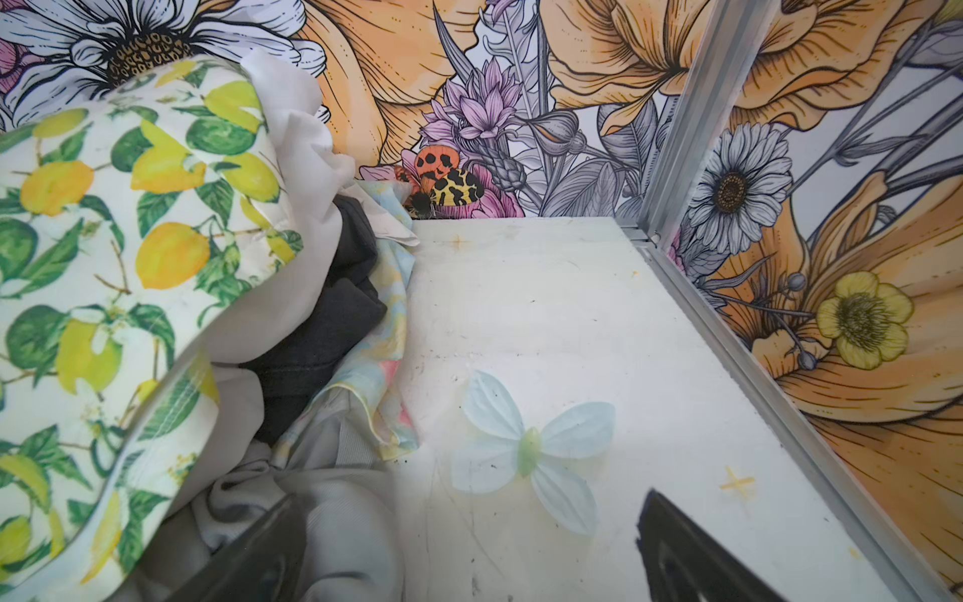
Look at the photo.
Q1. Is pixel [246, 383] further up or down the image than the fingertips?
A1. up

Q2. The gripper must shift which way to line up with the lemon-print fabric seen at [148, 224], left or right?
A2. left

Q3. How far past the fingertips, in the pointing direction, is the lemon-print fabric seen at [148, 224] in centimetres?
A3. 5.7 centimetres

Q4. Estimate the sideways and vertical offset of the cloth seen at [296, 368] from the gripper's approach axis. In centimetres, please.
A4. 9.8 centimetres to the left, 2.2 centimetres down

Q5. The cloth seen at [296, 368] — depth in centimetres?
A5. 19.1 centimetres

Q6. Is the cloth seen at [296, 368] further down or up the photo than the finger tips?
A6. up

